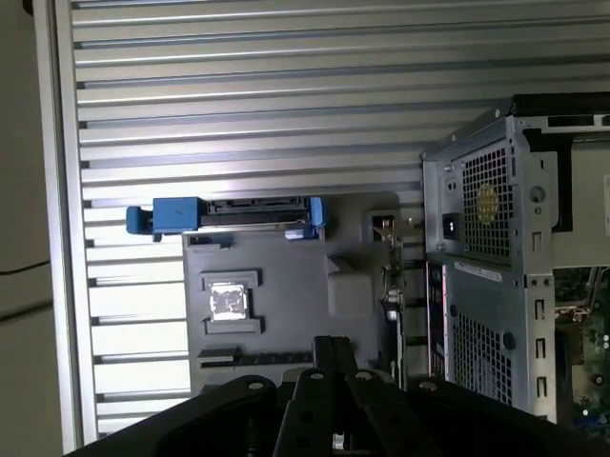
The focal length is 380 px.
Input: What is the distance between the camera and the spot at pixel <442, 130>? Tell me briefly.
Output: Measured from the camera, the spot at pixel <442, 130> is 378 millimeters away.
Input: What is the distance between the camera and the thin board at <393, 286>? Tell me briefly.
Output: Measured from the camera, the thin board at <393, 286> is 306 millimeters away.
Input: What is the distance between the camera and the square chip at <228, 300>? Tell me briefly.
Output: Measured from the camera, the square chip at <228, 300> is 360 millimeters away.
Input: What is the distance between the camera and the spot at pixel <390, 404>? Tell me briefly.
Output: Measured from the camera, the spot at pixel <390, 404> is 94 millimeters away.
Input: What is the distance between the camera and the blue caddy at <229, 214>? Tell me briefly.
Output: Measured from the camera, the blue caddy at <229, 214> is 225 millimeters away.
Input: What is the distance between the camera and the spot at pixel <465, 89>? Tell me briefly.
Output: Measured from the camera, the spot at pixel <465, 89> is 378 millimeters away.
